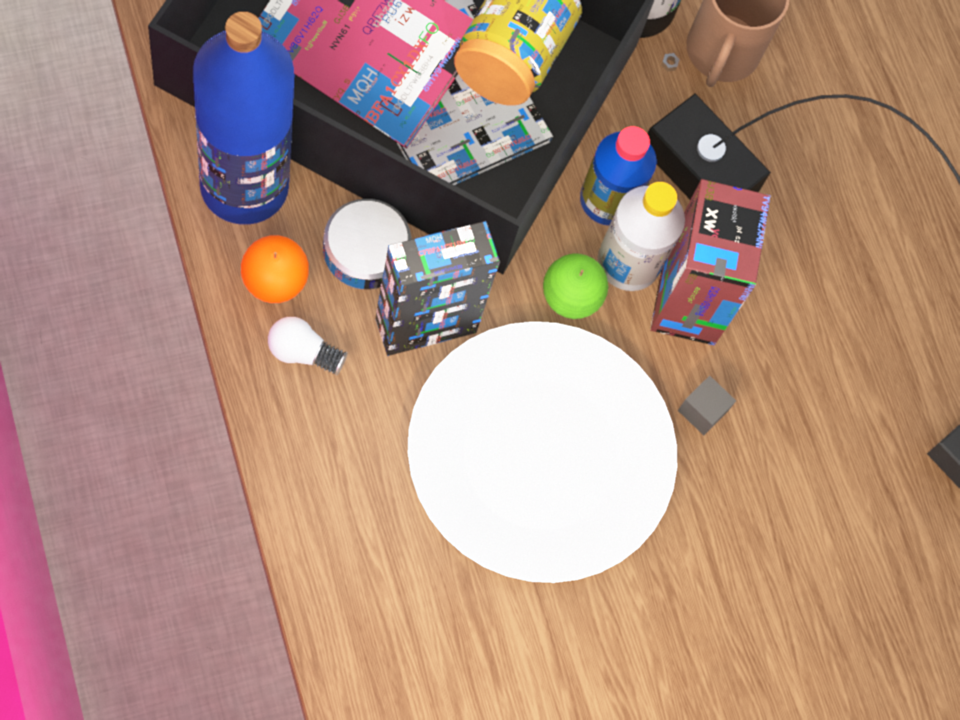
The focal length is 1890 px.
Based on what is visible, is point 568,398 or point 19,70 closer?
point 568,398

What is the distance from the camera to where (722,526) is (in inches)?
71.19

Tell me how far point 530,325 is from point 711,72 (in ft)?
1.053

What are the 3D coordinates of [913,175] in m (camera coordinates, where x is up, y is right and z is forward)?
(0.192, 0.450, 1.960)

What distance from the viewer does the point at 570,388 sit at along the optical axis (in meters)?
1.833

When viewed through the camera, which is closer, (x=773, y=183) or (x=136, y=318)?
(x=773, y=183)

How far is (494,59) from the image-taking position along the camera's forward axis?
1.769 metres

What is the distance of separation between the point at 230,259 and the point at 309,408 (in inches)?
6.71

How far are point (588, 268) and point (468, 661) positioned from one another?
1.287 feet

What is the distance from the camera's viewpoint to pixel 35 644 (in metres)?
1.690

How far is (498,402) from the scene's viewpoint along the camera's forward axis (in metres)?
1.820

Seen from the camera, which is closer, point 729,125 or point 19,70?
point 729,125

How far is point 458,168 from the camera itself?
1.884m

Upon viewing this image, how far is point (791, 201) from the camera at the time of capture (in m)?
1.934

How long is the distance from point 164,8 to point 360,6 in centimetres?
20.4

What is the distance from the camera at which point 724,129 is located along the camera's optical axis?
6.221 feet

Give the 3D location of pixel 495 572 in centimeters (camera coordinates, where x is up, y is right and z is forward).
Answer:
(-19.9, 1.5, 176.7)
